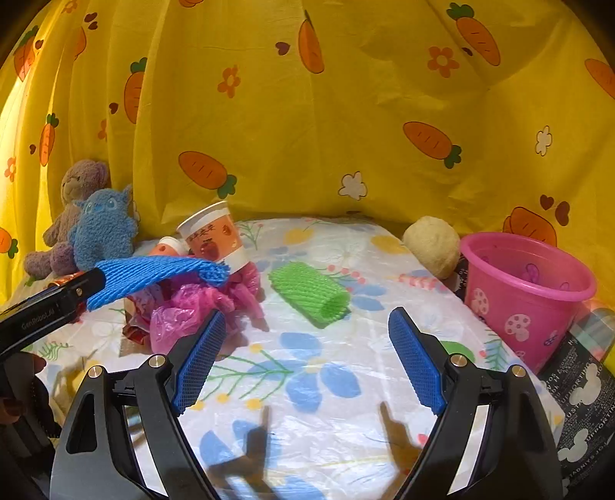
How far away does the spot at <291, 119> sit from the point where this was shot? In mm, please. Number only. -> 403
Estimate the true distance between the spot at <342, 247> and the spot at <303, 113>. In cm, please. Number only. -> 26.1
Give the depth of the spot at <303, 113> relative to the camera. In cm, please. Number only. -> 39.1
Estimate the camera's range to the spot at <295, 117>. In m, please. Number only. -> 0.399
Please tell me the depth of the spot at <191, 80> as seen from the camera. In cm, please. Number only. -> 41.3
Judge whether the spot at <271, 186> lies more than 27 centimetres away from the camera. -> yes
